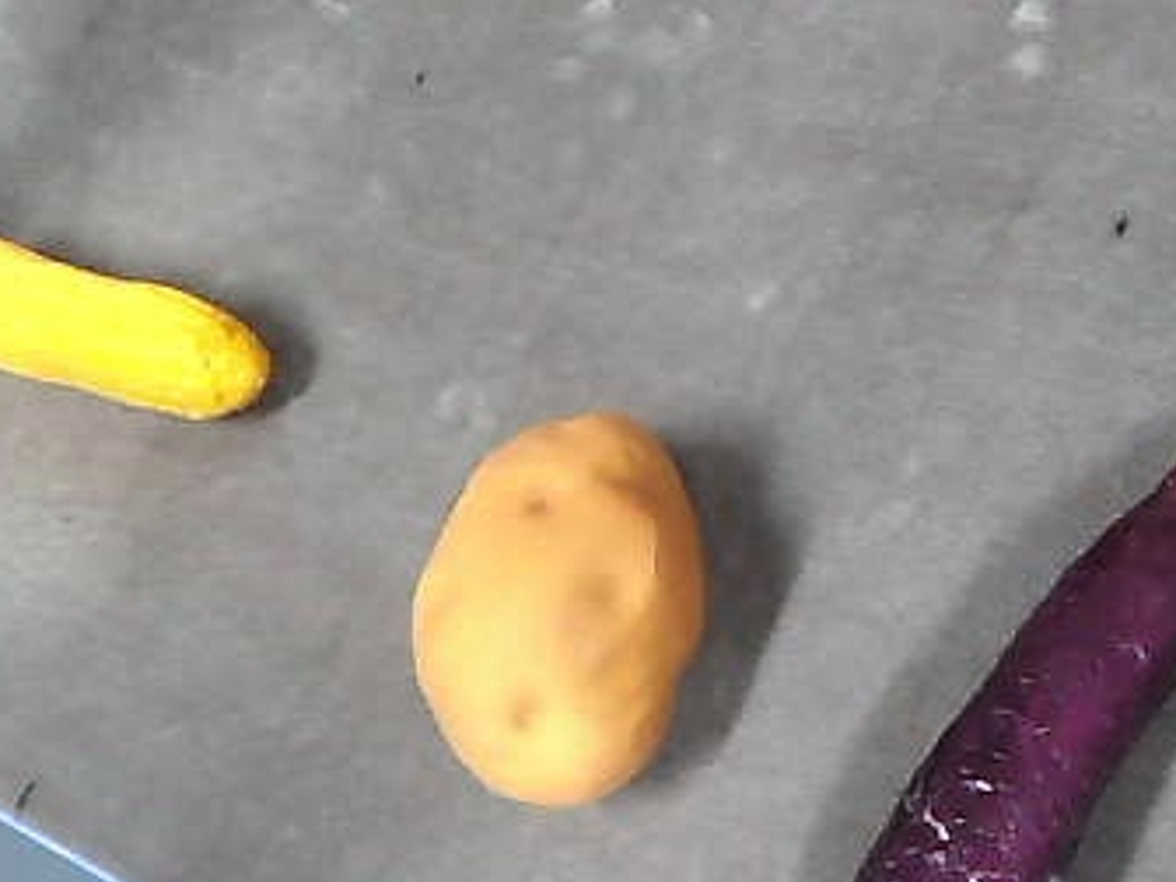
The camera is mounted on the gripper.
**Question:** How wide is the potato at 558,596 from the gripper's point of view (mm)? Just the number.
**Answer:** 66

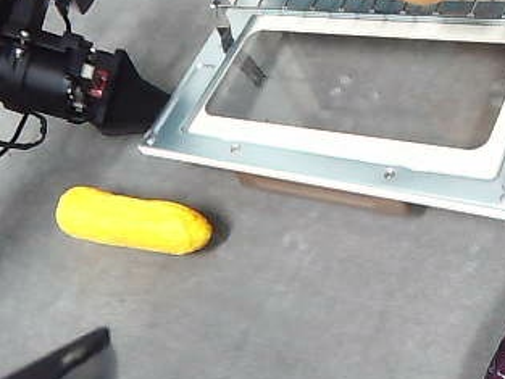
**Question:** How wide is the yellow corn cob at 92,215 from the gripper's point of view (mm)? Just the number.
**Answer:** 35

